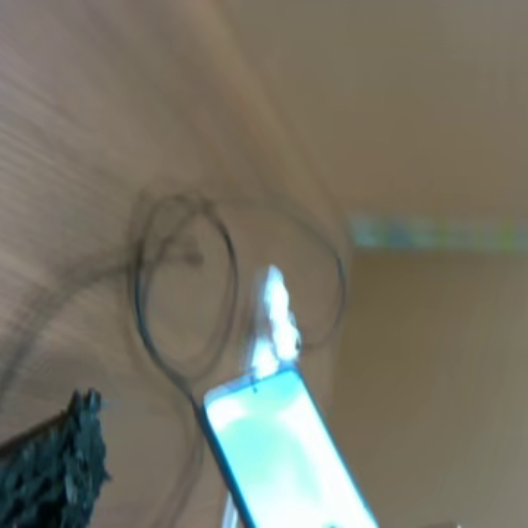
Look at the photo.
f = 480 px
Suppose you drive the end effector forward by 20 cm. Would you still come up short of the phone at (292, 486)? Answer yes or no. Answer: no
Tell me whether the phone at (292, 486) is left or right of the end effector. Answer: left
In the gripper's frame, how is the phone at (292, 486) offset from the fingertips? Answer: left by 2.3 cm, down by 15.8 cm, forward by 11.5 cm
